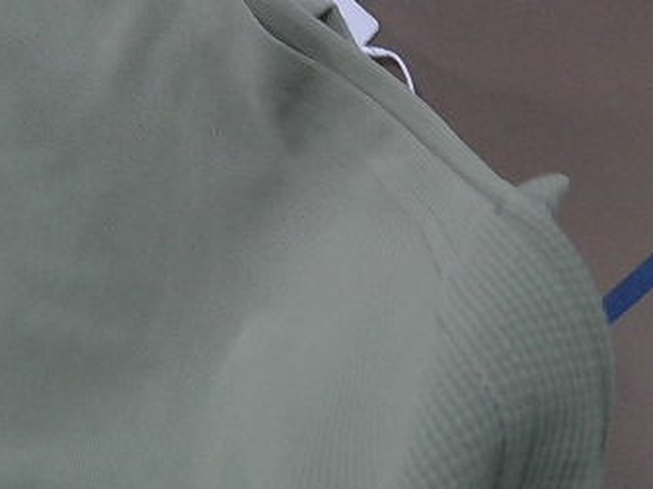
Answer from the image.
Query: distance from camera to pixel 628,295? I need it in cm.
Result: 36.7 centimeters
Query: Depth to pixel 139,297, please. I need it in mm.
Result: 397 millimeters
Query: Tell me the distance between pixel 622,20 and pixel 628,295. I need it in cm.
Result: 10.9 centimeters
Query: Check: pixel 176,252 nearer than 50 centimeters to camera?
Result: yes
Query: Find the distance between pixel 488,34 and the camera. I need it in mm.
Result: 367 millimeters
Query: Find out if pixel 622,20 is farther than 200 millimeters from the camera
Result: yes
